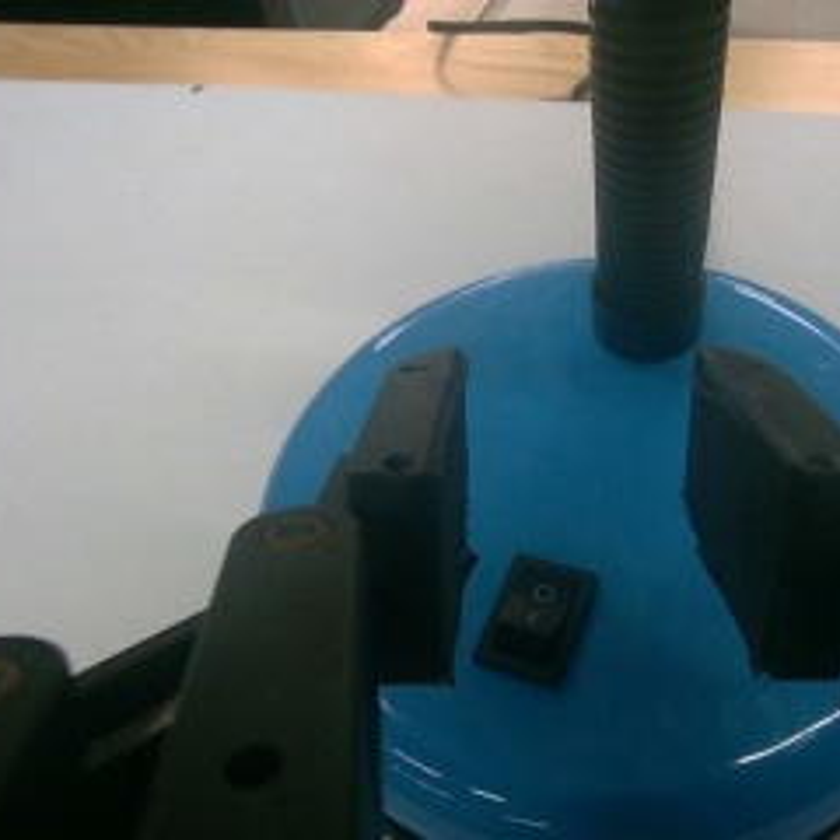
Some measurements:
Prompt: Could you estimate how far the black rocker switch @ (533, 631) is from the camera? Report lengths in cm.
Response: 12.7 cm

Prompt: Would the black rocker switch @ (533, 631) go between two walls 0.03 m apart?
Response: yep

